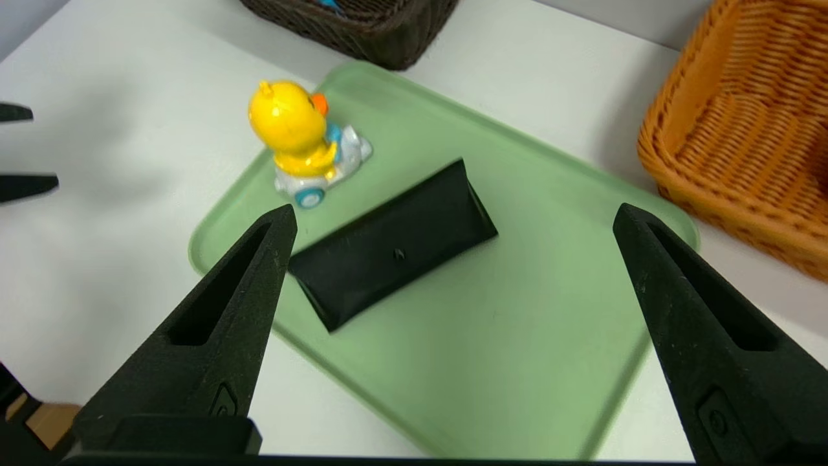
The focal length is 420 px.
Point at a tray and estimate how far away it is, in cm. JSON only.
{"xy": [490, 358], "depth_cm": 32.9}
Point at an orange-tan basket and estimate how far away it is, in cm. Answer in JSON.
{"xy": [734, 133], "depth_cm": 36.2}
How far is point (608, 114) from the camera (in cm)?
39.8
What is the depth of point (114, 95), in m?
0.495
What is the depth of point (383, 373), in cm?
33.5
